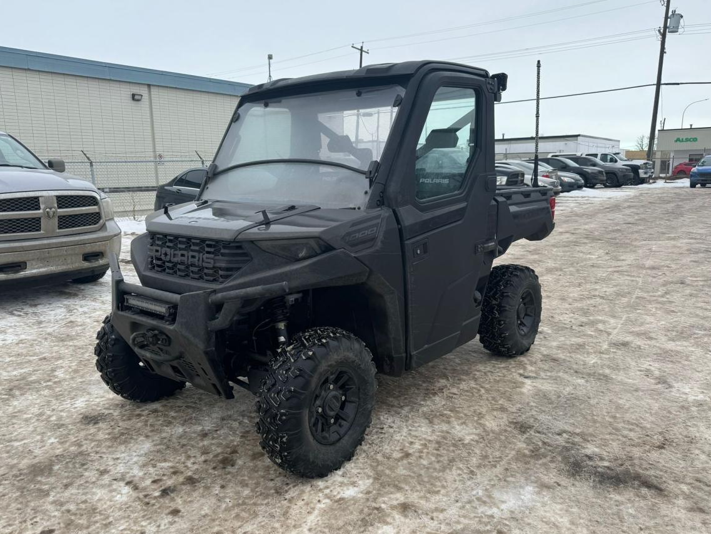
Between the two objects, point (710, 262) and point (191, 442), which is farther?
point (710, 262)

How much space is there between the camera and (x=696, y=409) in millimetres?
3916

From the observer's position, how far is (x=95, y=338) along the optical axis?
17.8 feet

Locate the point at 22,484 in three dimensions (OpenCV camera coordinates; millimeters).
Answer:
(-1738, 1137, 2968)

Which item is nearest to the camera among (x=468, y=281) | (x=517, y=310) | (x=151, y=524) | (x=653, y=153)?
(x=151, y=524)

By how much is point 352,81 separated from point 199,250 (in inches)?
55.1

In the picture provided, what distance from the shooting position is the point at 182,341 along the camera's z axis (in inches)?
112

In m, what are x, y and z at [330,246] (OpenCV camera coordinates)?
(-0.13, -0.10, 2.93)

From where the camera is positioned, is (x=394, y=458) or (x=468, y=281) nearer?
(x=394, y=458)

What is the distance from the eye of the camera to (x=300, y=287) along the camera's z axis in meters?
2.86

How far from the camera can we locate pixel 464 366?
4.72 metres

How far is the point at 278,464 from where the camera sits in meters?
2.88

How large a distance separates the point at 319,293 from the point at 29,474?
1.87m

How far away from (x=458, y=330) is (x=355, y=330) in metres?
0.85

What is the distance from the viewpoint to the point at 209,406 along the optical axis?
394 centimetres

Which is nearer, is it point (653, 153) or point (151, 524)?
point (151, 524)

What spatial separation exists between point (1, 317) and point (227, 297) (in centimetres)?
461

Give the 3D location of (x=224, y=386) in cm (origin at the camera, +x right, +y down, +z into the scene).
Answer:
(-69, 63, 303)

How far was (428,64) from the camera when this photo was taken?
349cm

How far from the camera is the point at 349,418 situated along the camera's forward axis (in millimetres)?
3160

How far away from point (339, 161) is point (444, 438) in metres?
1.77

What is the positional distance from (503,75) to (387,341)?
6.89 feet

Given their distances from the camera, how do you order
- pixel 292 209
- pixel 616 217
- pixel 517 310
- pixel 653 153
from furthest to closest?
pixel 653 153
pixel 616 217
pixel 517 310
pixel 292 209
